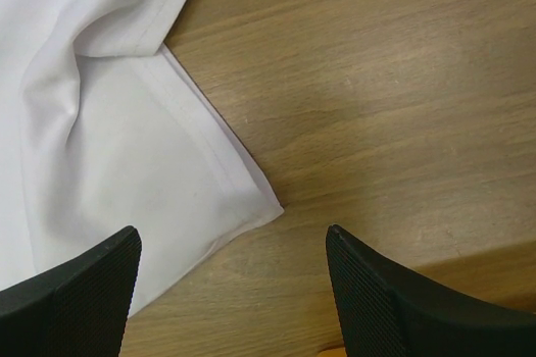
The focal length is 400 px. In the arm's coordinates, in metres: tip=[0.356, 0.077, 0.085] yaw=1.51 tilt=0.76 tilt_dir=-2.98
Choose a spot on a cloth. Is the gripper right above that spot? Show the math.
Cloth: at (65, 131)
Going straight down, the gripper lands at: (263, 200)
Error right in the picture ~ -0.117 m
Error up in the picture ~ 0.039 m
Picture right, in the arm's axes = (cos(yaw), sin(yaw)) = (cos(1.51), sin(1.51)) = (0.061, 0.998)
Picture up, in the arm's axes = (-sin(yaw), cos(yaw)) = (-0.998, 0.061)
Move = error right * picture right + error up * picture up = -0.117 * (0.061, 0.998) + 0.039 * (-0.998, 0.061) = (-0.046, -0.114) m
New position = tip + move = (0.356, 0.077) + (-0.046, -0.114) = (0.310, -0.037) m
Length of the move = sqrt((-0.046)**2 + (-0.114)**2) = 0.123 m
Lined up (within 0.02 m)? 0.123 >= 0.02, so no
